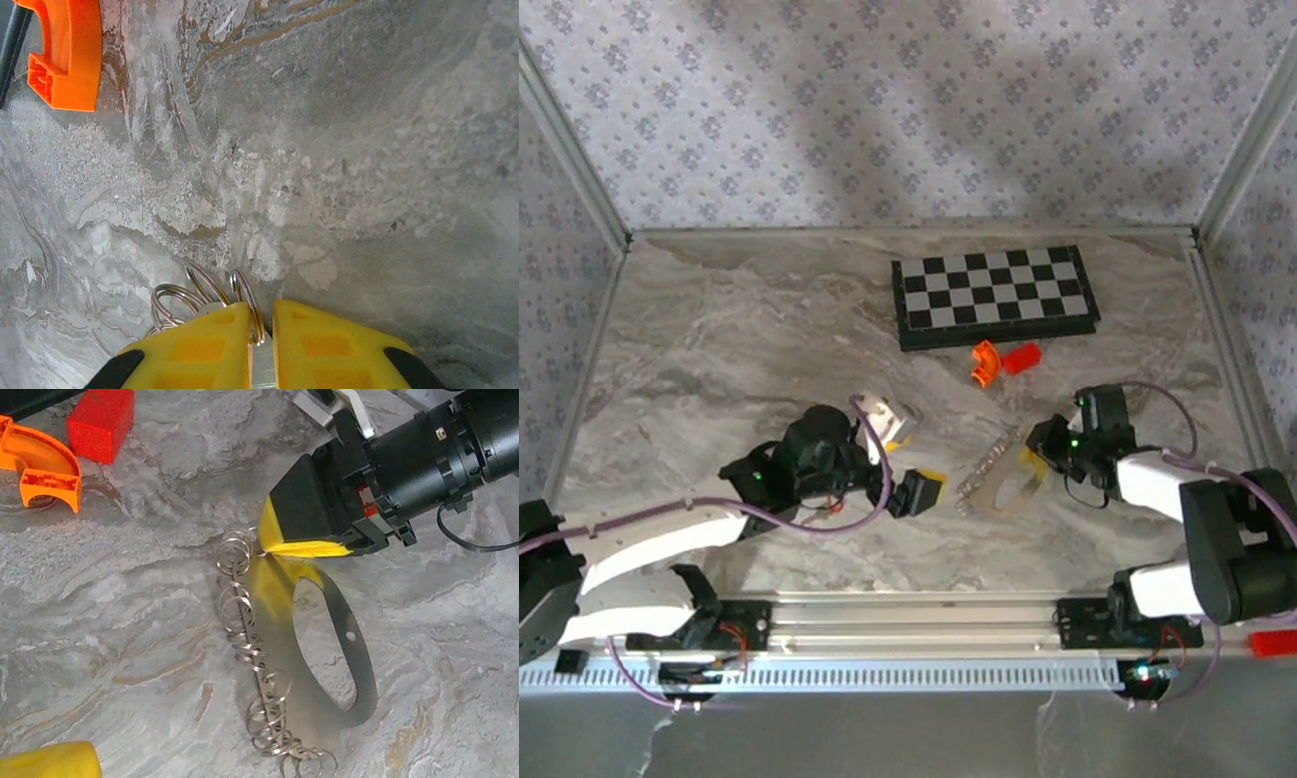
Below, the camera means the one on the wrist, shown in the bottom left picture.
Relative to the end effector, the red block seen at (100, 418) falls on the left.
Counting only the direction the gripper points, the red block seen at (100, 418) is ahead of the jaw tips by 10.2 in.
